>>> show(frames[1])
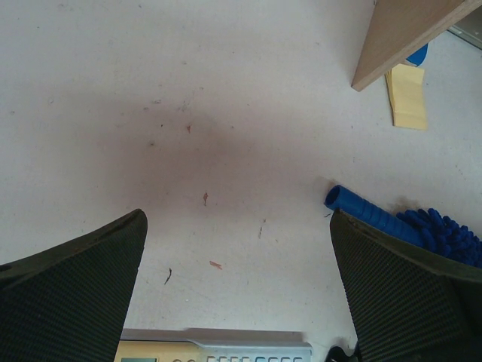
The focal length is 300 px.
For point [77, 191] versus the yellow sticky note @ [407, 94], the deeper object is the yellow sticky note @ [407, 94].
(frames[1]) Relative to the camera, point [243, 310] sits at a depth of 9 in.
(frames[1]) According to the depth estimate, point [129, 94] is 10 in from the camera.
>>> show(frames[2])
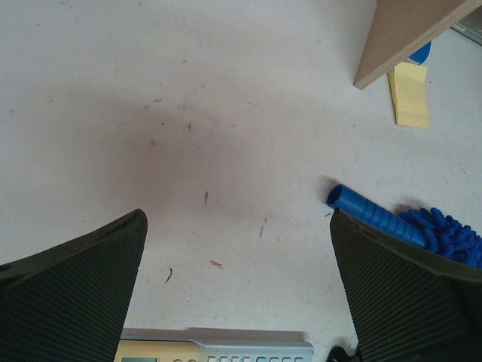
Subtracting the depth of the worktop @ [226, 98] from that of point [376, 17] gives 3 in.
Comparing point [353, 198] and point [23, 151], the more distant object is point [353, 198].
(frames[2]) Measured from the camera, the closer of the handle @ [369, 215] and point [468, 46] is the handle @ [369, 215].
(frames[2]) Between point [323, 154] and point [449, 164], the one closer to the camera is point [323, 154].
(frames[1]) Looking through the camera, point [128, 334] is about 8 in away.
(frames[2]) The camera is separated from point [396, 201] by 12 in.
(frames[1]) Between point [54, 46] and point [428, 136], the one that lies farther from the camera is point [428, 136].
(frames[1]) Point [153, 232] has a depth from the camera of 9 in.
